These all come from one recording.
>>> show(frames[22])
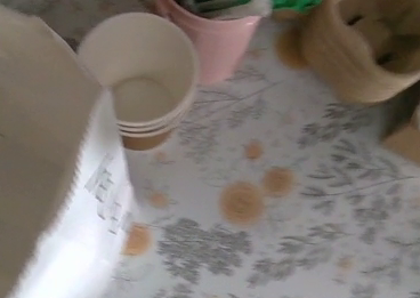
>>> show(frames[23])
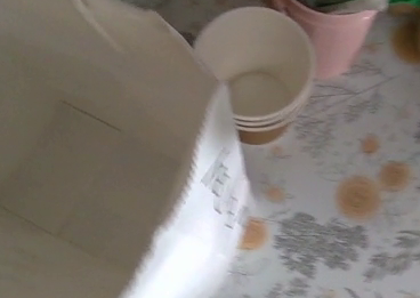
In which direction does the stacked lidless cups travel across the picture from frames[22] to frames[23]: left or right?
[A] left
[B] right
B
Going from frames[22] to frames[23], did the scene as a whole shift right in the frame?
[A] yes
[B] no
A
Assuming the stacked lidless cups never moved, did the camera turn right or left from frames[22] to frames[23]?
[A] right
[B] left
B
